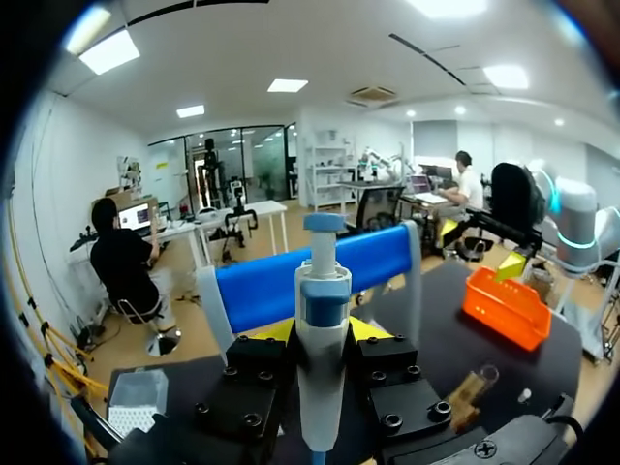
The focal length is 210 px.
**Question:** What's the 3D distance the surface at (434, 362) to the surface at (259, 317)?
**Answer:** About 0.367 m apart.

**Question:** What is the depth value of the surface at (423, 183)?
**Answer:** The surface at (423, 183) sits about 2.121 m away.

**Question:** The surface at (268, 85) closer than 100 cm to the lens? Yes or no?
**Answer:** no

